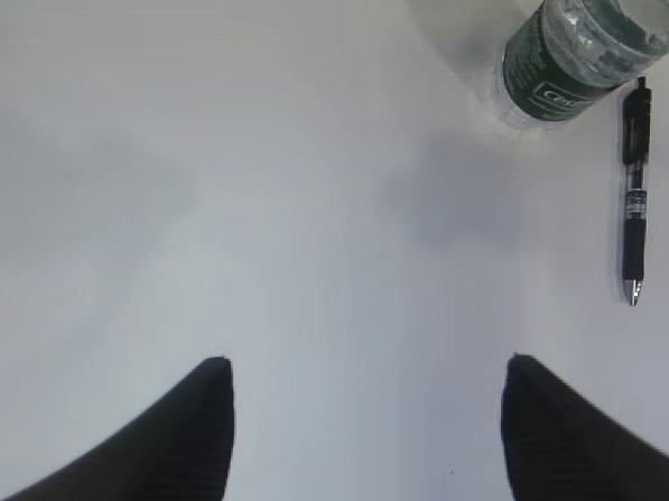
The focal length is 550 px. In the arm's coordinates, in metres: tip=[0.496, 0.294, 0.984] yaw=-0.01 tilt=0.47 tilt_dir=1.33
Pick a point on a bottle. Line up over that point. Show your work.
Bottle: at (578, 47)
Spot straight below the gripper: (322, 333)
Gap right in the picture ≈ 0.112 m
Gap up in the picture ≈ 0.138 m
Picture right, in the arm's axes = (cos(yaw), sin(yaw)) = (cos(-0.01), sin(-0.01)) = (1.000, -0.010)
Picture up, in the arm's axes = (-sin(yaw), cos(yaw)) = (0.010, 1.000)
Move = gap right * picture right + gap up * picture up = 0.112 * (1.000, -0.010) + 0.138 * (0.010, 1.000) = (0.113, 0.137) m
Target = tip + move = (0.496, 0.294) + (0.113, 0.137) = (0.609, 0.431) m
Distance to move = sqrt(0.113^2 + 0.137^2) = 0.178 m
Already lined up (within 0.02 m)? 0.178 >= 0.02, so no
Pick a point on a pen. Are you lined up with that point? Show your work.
Pen: at (635, 107)
Spot straight below the gripper: (322, 333)
Gap right in the picture ≈ 0.198 m
Gap up in the picture ≈ 0.145 m
Picture right, in the arm's axes = (cos(yaw), sin(yaw)) = (cos(-0.01), sin(-0.01)) = (1.000, -0.010)
Picture up, in the arm's axes = (-sin(yaw), cos(yaw)) = (0.010, 1.000)
Move = gap right * picture right + gap up * picture up = 0.198 * (1.000, -0.010) + 0.145 * (0.010, 1.000) = (0.199, 0.143) m
Target = tip + move = (0.496, 0.294) + (0.199, 0.143) = (0.695, 0.437) m
Distance to move = sqrt(0.199^2 + 0.143^2) = 0.245 m
Lined up (within 0.02 m)? 0.245 >= 0.02, so no
